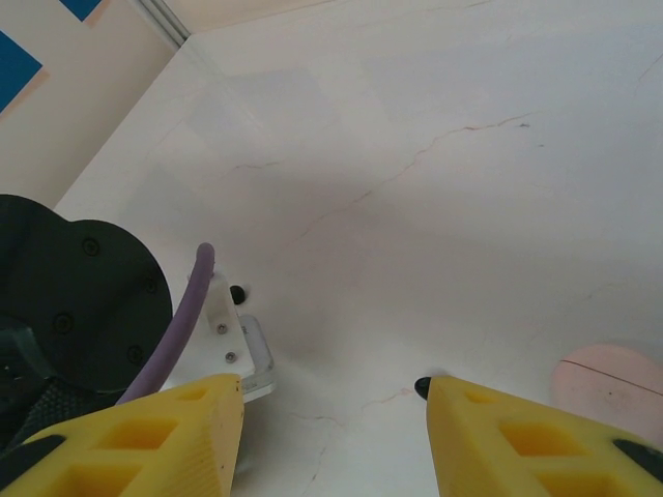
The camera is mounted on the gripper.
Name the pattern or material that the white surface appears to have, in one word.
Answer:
Marble
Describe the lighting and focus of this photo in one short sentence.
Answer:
The light is soft and fairly even, and the image is mostly clear but slightly soft.
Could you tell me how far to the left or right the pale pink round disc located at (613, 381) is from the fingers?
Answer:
Right 12.6 centimetres
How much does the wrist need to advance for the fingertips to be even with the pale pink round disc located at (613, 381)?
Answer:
Around 6.8 centimetres
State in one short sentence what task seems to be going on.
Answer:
The open yellow gripper is held over the surface, holding nothing, but the exact task isn't clear.
